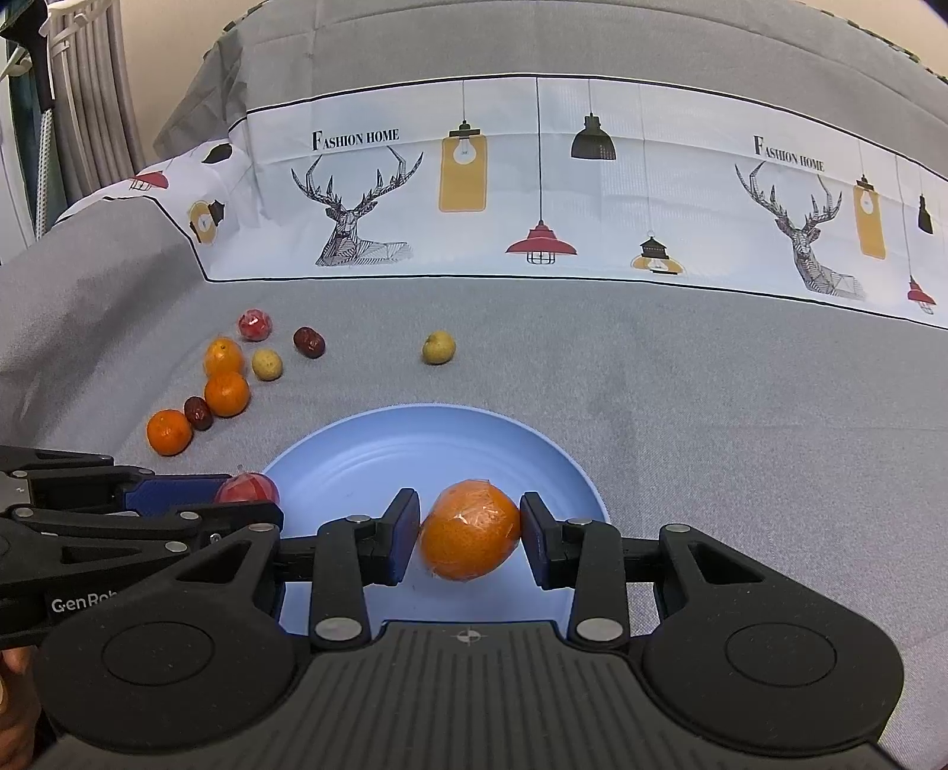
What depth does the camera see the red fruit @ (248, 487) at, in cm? Around 17.1 centimeters.
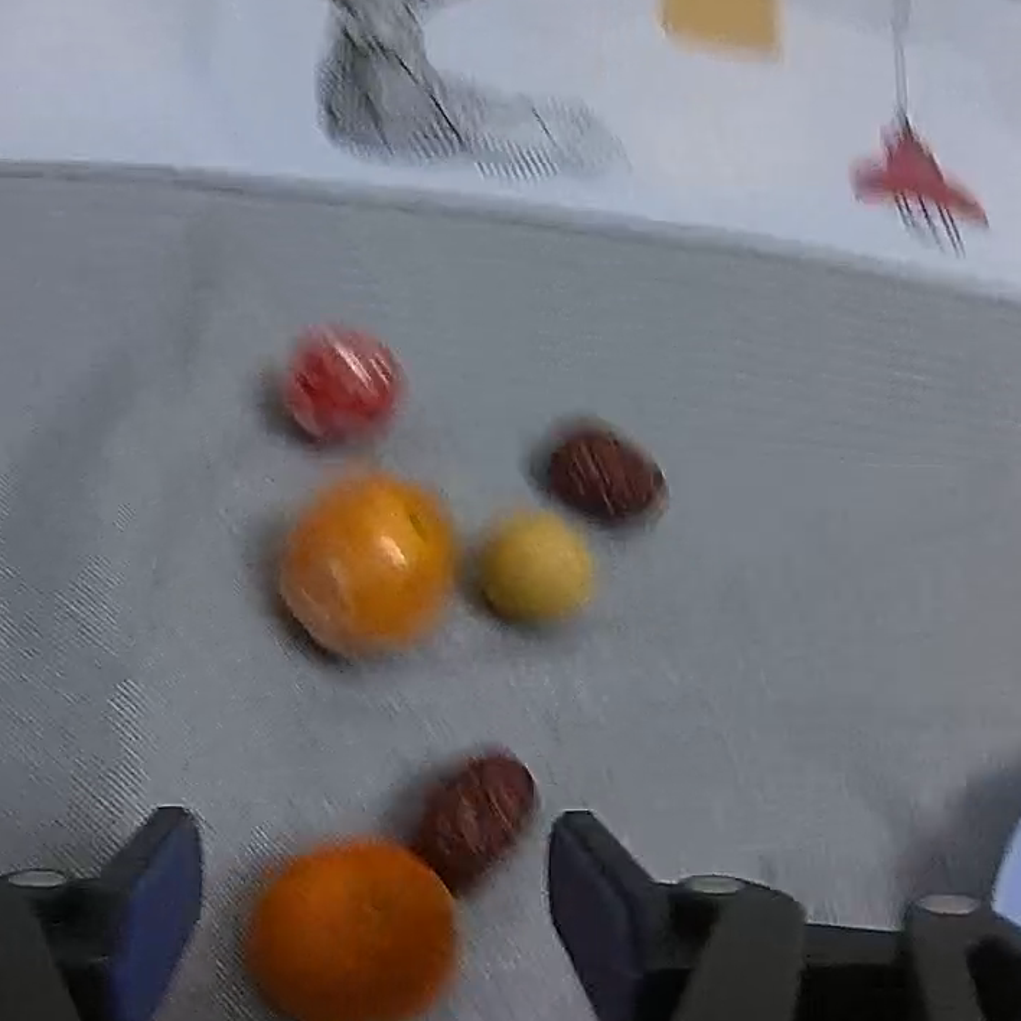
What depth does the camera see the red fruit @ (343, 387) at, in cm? Around 26.9 centimeters.
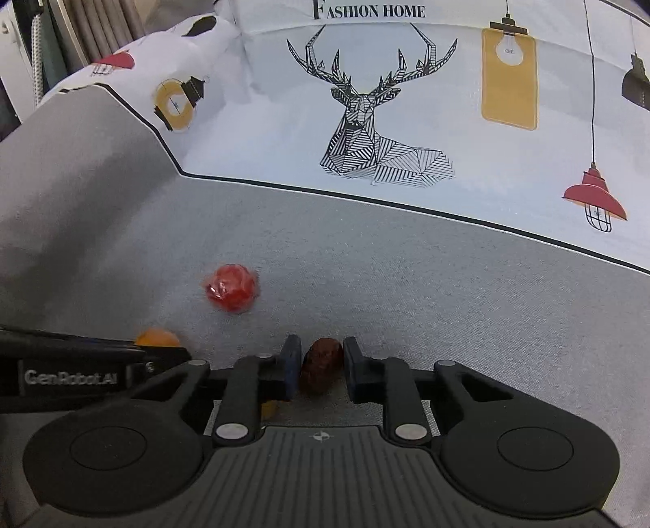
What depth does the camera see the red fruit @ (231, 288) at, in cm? Around 18.0 centimeters.
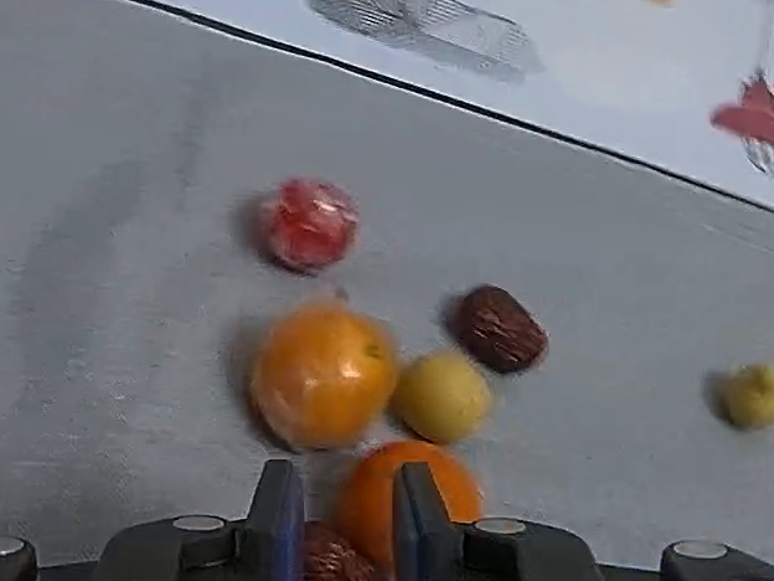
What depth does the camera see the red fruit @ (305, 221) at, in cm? Around 28.8 centimeters.
